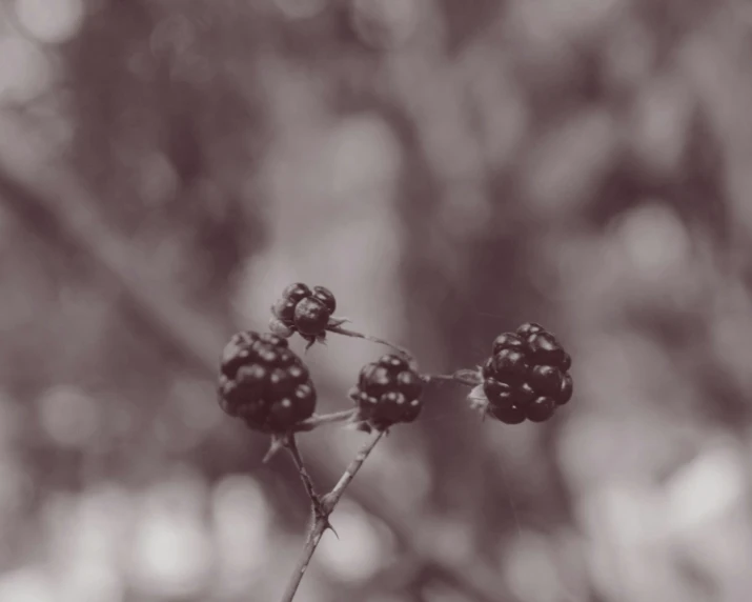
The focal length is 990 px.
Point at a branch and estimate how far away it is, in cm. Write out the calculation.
Pixel: (368, 338)
Endpoints: (328, 325), (411, 354)
Size in pixels = sqrt((411 - 328)**2 + (354 - 325)**2) = 88 px
Actual size ~ 1.5 cm
Depth = focal length * actual size / size in pixels = 990 * 1.5 / 88 = 16.9 cm
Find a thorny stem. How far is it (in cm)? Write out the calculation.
Pixel: (324, 517)
Endpoints: (280, 601), (379, 430)
Size in pixels = sqrt((379 - 280)**2 + (601 - 430)**2) = 198 px
Actual size ~ 2.9 cm
Depth = focal length * actual size / size in pixels = 990 * 2.9 / 198 = 14.5 cm
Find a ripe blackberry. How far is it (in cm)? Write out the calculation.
Pixel: (264, 382)
Endpoints: (229, 340), (298, 422)
Size in pixels = sqrt((298 - 229)**2 + (422 - 340)**2) = 107 px
Actual size ~ 1.5 cm
Depth = focal length * actual size / size in pixels = 990 * 1.5 / 107 = 13.9 cm
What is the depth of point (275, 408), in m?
0.142
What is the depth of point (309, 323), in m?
0.164
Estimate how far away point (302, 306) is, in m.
0.164
